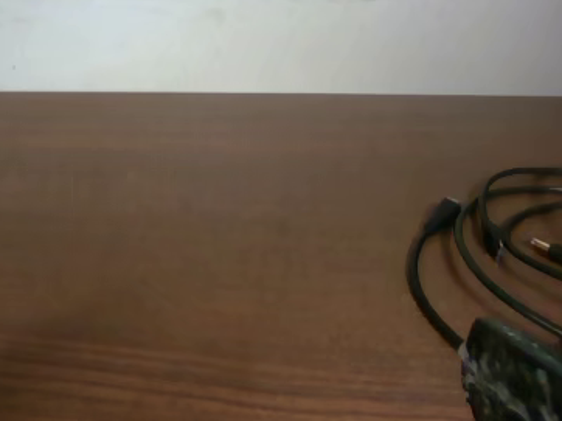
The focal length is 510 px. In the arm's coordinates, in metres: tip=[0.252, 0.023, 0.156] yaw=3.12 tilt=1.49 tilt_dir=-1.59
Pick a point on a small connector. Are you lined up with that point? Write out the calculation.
Small connector: at (441, 218)
Where the gripper would land if it went straight down: below the image
Error right in the image ≈ 0.162 m
Error up in the image ≈ 0.251 m
Image right, in the arm's axes = (cos(yaw), sin(yaw)) = (cos(3.12), sin(3.12)) = (-1.000, 0.022)
Image up, in the arm's axes = (-sin(yaw), cos(yaw)) = (-0.022, -1.000)
Move = error right × image right + error up × image up = 0.162 × (-1.000, 0.022) + 0.251 × (-0.022, -1.000) = (-0.168, -0.247) m
New position = tip + move = (0.252, 0.023) + (-0.168, -0.247) = (0.084, -0.224) m
Length of the move = √((-0.168)² + (-0.247)²) = 0.299 m
Lined up (within 0.02 m)? 0.299 ≥ 0.02, so no
